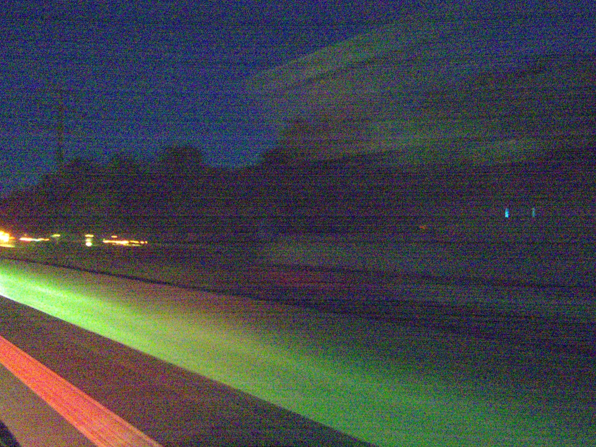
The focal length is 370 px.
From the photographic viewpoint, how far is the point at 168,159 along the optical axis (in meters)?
50.0

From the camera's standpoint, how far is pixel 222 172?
5013 centimetres

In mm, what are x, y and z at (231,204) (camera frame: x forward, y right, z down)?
(39504, -7157, -1991)

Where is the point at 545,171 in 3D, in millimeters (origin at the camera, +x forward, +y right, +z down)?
(23156, 14684, -3033)

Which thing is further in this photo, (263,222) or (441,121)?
(263,222)

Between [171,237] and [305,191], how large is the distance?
1722 centimetres

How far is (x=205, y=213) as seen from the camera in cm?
4250

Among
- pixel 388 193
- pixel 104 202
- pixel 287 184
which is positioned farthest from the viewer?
pixel 104 202

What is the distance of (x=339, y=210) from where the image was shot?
28321 mm

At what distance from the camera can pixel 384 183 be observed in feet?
94.8

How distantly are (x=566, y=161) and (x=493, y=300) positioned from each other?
25329mm

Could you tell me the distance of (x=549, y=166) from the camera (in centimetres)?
2403

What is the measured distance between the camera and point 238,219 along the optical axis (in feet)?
121

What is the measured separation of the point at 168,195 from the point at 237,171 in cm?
1043

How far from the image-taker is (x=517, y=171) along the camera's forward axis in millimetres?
23947

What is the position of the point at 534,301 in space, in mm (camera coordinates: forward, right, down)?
(2690, 1627, 523)

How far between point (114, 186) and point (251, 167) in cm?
2288

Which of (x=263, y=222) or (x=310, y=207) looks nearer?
(x=263, y=222)

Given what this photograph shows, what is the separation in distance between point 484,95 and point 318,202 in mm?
27563

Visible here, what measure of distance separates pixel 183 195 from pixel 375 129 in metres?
46.7

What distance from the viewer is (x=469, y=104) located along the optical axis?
375cm

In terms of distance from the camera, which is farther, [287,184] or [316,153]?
[316,153]

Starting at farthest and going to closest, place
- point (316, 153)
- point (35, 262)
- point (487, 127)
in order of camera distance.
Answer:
1. point (316, 153)
2. point (35, 262)
3. point (487, 127)
